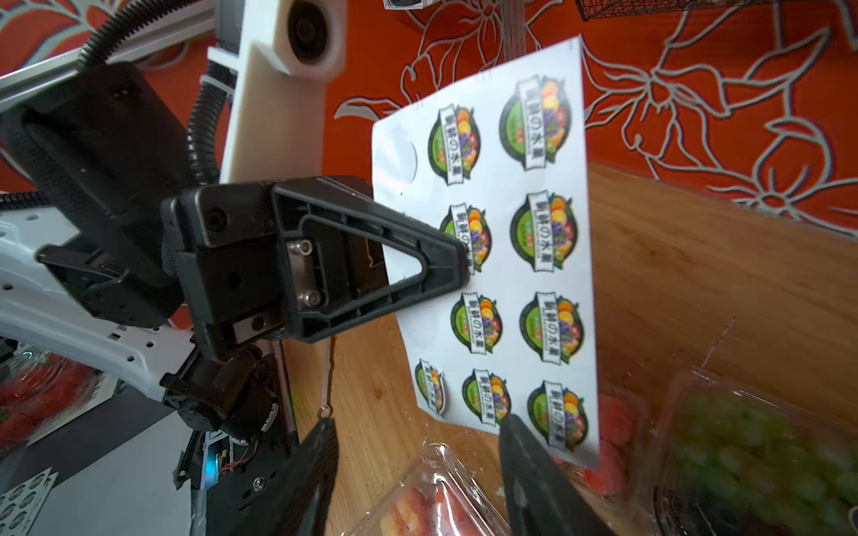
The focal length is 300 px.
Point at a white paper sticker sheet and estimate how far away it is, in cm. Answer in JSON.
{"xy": [502, 337], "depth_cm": 12.1}
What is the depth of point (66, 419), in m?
0.545
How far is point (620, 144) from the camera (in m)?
0.606
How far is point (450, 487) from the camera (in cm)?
26.6
